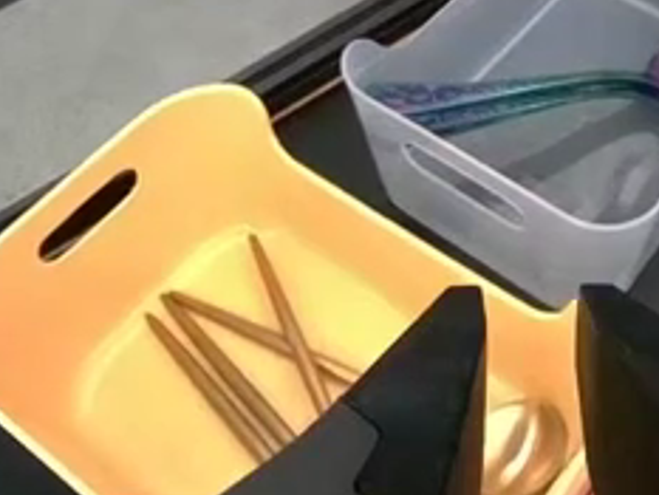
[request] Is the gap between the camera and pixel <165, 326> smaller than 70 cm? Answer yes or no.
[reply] yes
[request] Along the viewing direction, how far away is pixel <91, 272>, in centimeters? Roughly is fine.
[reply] I'd estimate 37 cm.
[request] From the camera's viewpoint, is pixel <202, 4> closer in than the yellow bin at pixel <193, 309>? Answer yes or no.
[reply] no
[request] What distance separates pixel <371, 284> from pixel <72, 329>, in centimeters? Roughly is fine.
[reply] ~12 cm
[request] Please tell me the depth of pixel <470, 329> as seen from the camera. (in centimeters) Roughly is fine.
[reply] Maybe 9 cm.
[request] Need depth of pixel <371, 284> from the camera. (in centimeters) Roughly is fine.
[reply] Pixel <371, 284> sits about 38 cm away.
